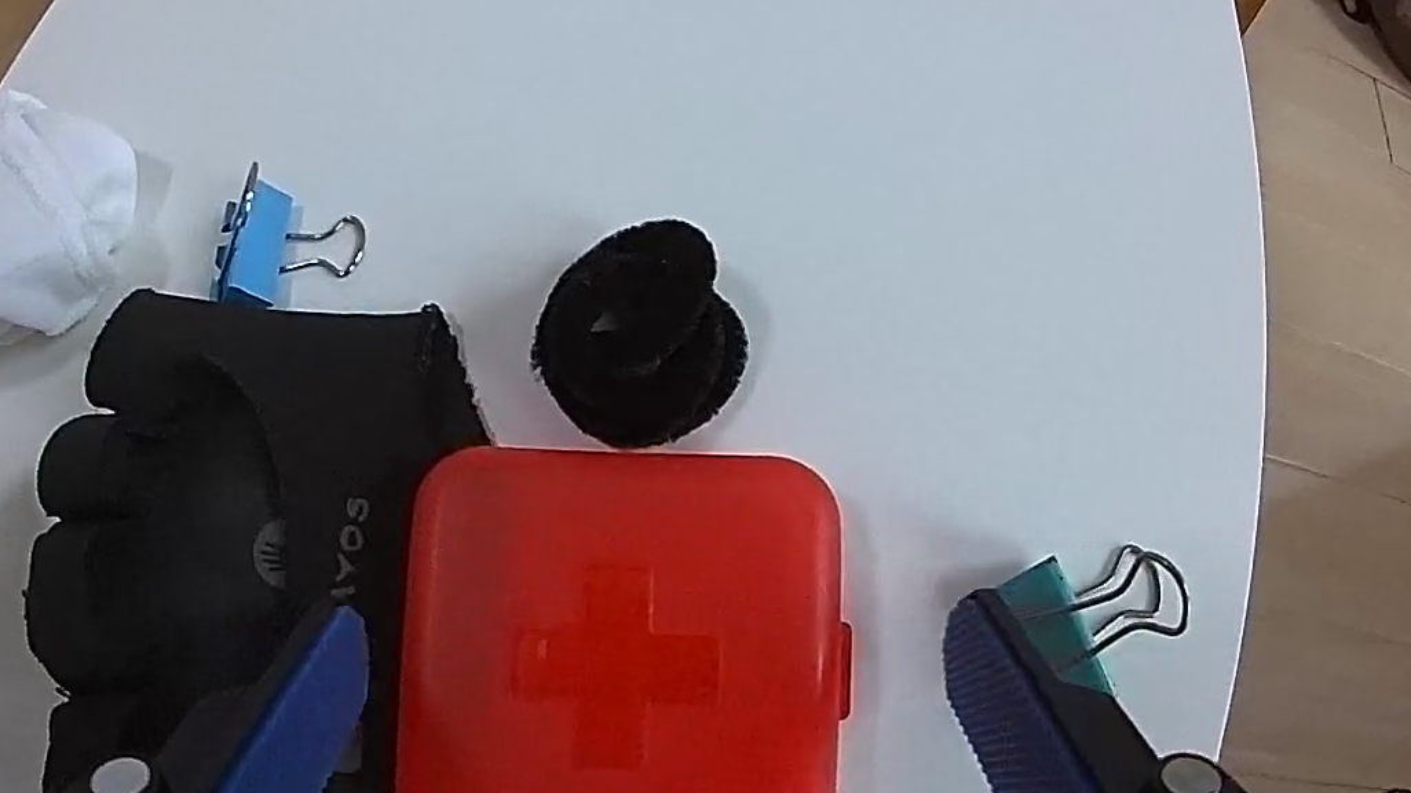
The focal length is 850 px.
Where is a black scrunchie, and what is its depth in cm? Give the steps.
Location: (638, 335)
Opposite edges: (584, 253), (704, 425)
Size in the image = √((704 - 584)² + (425 - 253)²) = 210 px
Real size ≈ 3.4 cm
Depth = focal length · real size / size in the image = 850 · 3.4 / 210 = 13.8 cm
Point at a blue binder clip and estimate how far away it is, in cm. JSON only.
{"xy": [259, 252], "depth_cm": 15.4}
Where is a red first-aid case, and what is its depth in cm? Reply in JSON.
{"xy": [624, 665], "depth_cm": 10.9}
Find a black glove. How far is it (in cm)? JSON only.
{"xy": [197, 500], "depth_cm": 12.8}
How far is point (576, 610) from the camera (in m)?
0.112
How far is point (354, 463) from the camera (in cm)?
13.4
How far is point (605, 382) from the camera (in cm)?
13.4
